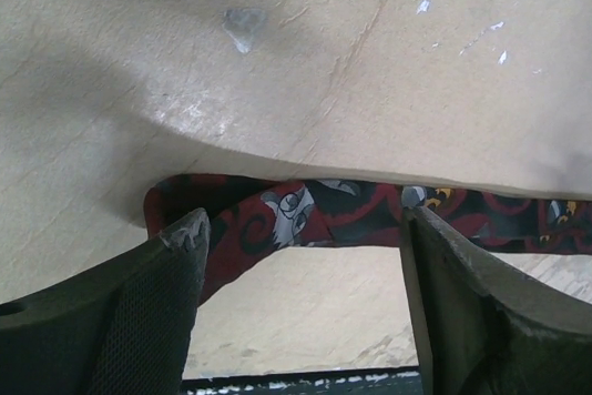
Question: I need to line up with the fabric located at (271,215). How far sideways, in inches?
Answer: Left: 0.8 in

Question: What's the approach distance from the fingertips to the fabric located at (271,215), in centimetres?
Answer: 3.2 cm

